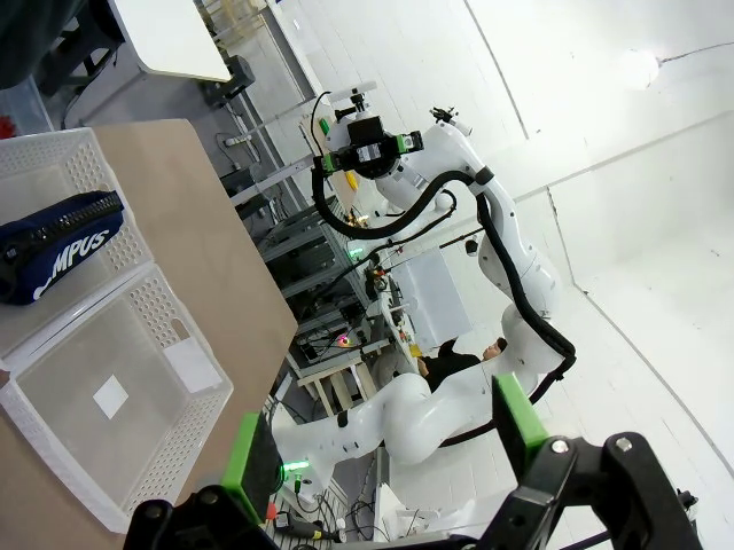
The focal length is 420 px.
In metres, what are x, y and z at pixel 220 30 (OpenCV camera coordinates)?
(-1.355, -2.316, 3.164)

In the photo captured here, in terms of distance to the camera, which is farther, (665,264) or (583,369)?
(665,264)

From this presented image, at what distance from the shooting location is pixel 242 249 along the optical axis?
3.061 feet

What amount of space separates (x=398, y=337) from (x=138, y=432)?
2013mm

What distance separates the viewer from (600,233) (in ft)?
11.167

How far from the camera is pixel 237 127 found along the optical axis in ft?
11.630

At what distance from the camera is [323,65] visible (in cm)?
318.5

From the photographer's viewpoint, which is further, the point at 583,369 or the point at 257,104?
the point at 257,104

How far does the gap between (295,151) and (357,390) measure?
2.127 m

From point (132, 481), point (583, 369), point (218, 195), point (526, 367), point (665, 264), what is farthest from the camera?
point (665, 264)

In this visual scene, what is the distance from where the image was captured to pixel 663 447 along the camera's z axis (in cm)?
152.5

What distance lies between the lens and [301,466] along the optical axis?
89.5cm

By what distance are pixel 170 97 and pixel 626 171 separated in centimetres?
381.3

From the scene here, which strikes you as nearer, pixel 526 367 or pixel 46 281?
pixel 46 281

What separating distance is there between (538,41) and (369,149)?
3264 millimetres

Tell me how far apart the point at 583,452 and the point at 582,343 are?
305.4 centimetres

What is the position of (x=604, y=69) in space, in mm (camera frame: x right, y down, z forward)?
(2057, -1854, 2868)

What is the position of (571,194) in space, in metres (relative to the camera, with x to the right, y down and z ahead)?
(1.796, -0.780, 3.325)

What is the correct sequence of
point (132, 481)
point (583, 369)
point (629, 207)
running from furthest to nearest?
point (629, 207)
point (583, 369)
point (132, 481)

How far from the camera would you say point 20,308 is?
337mm

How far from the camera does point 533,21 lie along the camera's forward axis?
282.1 centimetres

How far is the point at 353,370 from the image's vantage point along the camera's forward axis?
276.4 cm

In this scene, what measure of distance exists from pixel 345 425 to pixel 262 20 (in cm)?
352.7
